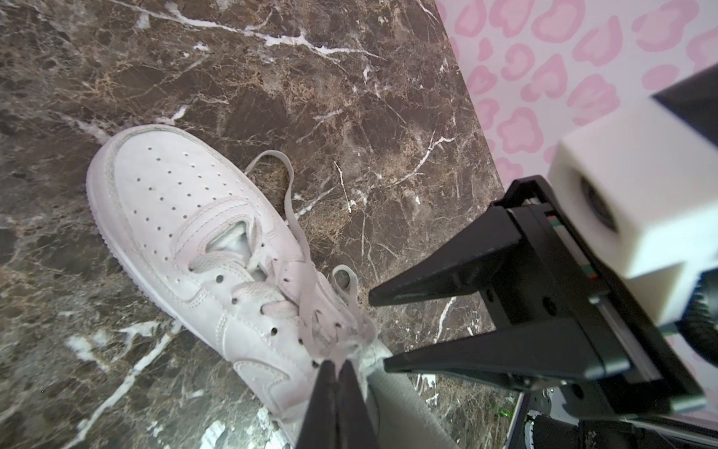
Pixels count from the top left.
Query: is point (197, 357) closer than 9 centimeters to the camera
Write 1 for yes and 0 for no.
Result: 0
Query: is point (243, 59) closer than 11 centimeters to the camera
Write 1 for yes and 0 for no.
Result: 0
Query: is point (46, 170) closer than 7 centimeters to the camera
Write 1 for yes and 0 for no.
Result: 0
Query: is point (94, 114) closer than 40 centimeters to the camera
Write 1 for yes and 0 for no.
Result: 1
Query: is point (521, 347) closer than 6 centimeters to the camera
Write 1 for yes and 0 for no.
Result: 0
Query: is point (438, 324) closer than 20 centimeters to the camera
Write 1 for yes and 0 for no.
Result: 0
